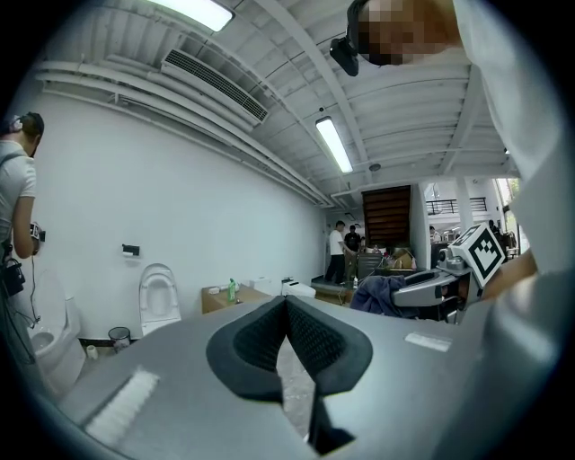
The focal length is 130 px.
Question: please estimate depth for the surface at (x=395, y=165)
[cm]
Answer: Somewhere near 213.8cm.

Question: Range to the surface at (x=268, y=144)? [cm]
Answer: Its depth is about 200.9cm.

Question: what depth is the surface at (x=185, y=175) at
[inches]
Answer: Close to 51.9in.

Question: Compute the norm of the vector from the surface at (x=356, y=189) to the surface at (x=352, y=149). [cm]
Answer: ~112.3cm

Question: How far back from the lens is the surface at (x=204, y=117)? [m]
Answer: It's roughly 1.112m from the lens.

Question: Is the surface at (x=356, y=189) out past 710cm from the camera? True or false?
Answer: False.

